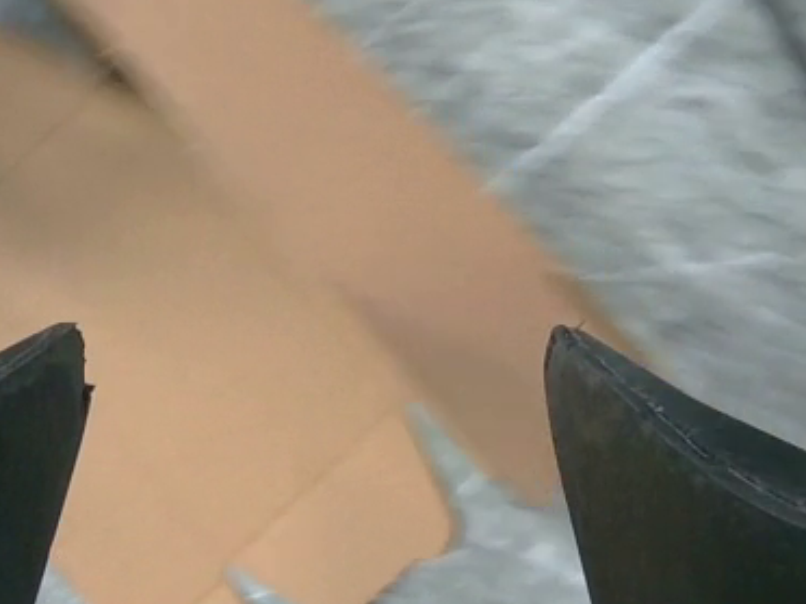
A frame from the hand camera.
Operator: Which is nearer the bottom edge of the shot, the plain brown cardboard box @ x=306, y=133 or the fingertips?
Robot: The fingertips.
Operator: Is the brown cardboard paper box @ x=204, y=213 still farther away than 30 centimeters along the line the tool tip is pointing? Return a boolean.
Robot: False
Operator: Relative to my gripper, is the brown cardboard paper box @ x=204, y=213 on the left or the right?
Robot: Left.
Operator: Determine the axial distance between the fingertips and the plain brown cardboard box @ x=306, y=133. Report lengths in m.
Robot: 0.089 meters.
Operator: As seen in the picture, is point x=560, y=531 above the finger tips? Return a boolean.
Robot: False.
